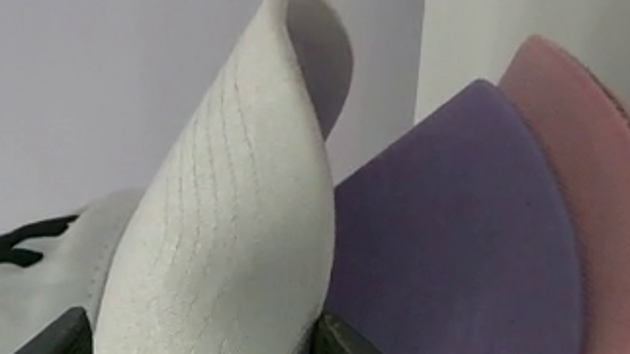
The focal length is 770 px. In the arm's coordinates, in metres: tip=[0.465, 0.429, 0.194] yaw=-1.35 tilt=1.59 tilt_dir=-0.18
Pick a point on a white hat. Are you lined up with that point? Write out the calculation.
White hat: pixel (198, 276)
Where the gripper would land if it went straight down: (278, 317)
Error right in the image ≈ -0.003 m
Error up in the image ≈ 0.018 m
Image right, in the arm's axes = (cos(yaw), sin(yaw)) = (cos(-1.35), sin(-1.35)) = (0.219, -0.976)
Image up, in the arm's axes = (-sin(yaw), cos(yaw)) = (0.976, 0.219)
Move = error right × image right + error up × image up = -0.003 × (0.219, -0.976) + 0.018 × (0.976, 0.219) = (0.017, 0.007) m
New position = tip + move = (0.465, 0.429) + (0.017, 0.007) = (0.482, 0.436) m
Distance to move = √(0.017² + 0.007²) = 0.018 m
Lined up (within 0.02 m)? 0.018 < 0.02, so yes
